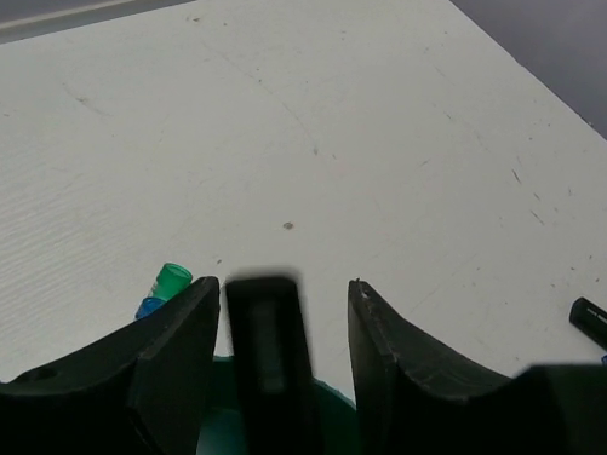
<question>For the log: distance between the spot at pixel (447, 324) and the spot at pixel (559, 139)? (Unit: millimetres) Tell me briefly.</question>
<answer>About 278 millimeters apart.</answer>
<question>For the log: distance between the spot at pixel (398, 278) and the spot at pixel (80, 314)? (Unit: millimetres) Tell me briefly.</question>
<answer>About 198 millimeters apart.</answer>
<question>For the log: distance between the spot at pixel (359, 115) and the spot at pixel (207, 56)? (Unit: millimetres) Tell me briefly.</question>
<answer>About 132 millimeters apart.</answer>
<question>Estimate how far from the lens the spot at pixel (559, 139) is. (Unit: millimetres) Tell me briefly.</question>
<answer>483 millimeters or so.</answer>
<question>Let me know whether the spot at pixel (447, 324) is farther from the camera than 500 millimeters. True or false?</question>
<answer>False.</answer>
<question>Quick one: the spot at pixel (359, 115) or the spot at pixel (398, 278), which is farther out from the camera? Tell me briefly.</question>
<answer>The spot at pixel (359, 115) is further.</answer>
